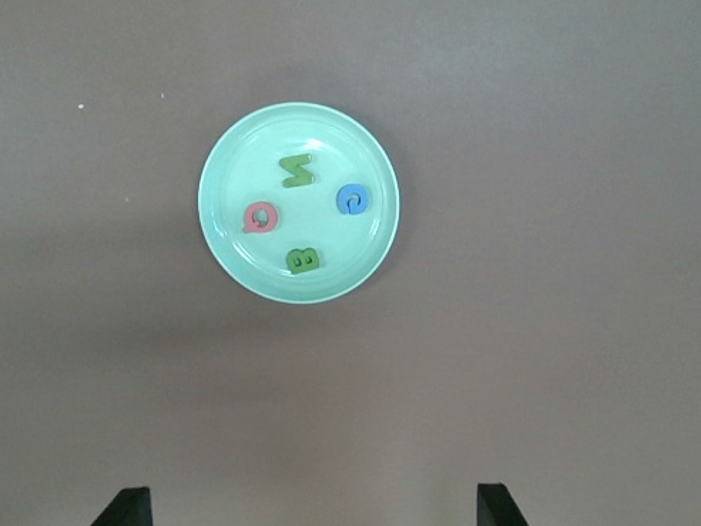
Query: Identify whichever of pixel [596, 64] and pixel [30, 419] lies farther from the camera. Reply in plain English.
Result: Probably pixel [30, 419].
Query: How far is pixel [307, 301] from me, looking through this camera? [inches] Reply in plain English.
Result: Roughly 22.4 in.
Query: Please report the distance between the lens and pixel [453, 53]. [inches] Reply in plain English.
Result: I'd say 21.2 in.
Query: Range to pixel [281, 341]? [inches] Reply in plain English.
Result: Estimated at 23.8 in.
Query: I want to know how far pixel [104, 231] is from the camera. [inches] Reply in plain English.
Result: About 22.6 in from the camera.
